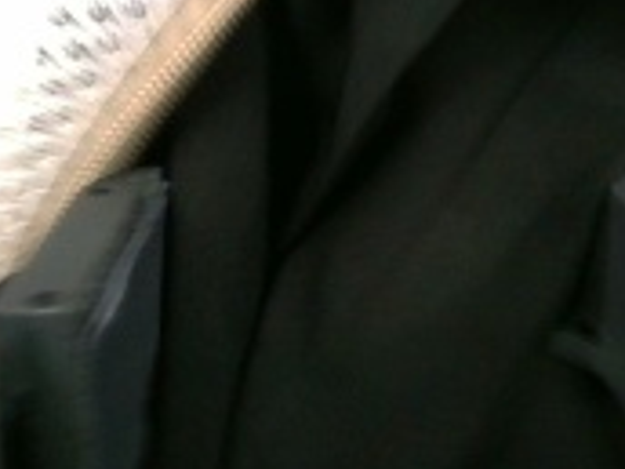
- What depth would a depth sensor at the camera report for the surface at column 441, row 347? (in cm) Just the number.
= 10.0
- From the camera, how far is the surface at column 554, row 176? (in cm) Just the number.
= 11.0
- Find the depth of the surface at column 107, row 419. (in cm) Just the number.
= 7.7
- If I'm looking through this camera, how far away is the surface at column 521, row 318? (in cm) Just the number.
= 10.4
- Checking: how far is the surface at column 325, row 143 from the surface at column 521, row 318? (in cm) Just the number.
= 3.7
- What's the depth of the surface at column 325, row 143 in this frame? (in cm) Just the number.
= 11.5
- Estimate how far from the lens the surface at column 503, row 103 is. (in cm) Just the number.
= 11.7
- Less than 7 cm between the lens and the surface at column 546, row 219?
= No.
